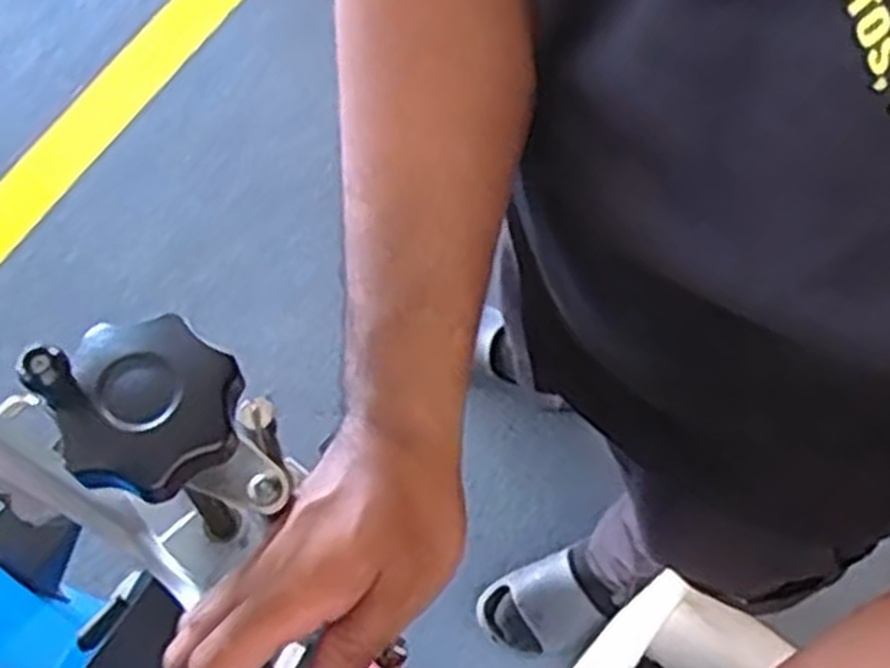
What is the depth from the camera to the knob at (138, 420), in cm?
36.7
